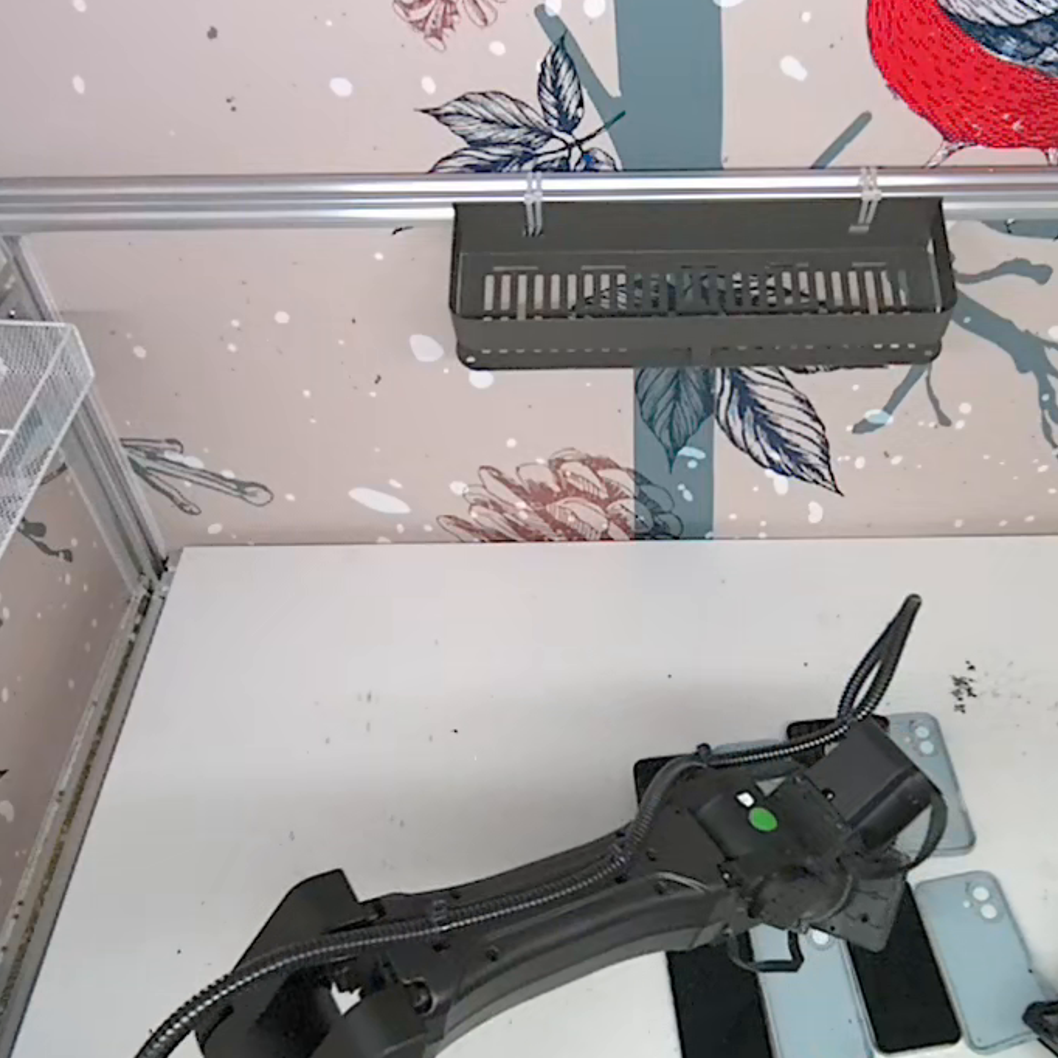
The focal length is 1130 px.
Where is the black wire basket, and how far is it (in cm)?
(711, 292), 109.1 cm
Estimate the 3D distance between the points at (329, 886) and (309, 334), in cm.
75.0
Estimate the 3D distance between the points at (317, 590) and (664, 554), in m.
0.39
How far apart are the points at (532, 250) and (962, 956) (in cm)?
70.1
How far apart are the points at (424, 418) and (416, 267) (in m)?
0.17
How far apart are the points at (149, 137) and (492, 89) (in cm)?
29.5
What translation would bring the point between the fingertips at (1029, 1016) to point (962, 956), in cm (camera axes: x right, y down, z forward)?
-3.4, -3.1, 6.2
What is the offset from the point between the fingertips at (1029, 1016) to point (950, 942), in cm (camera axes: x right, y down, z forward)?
-4.4, -4.2, 6.5
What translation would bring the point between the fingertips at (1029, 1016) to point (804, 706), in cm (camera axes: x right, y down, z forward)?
-14.1, -23.3, 23.4
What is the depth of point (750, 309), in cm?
108.9
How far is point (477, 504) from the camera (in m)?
1.26
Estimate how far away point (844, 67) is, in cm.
92.1
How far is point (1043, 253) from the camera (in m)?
1.05
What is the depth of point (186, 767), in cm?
107.1
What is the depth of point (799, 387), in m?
1.15
